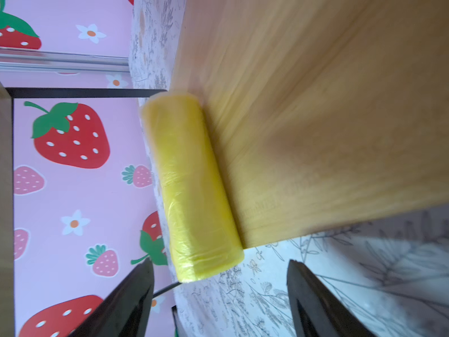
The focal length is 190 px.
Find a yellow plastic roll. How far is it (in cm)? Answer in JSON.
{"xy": [205, 246], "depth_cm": 14.0}
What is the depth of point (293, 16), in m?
0.090
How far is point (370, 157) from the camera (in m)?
0.075
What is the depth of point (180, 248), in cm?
14.2
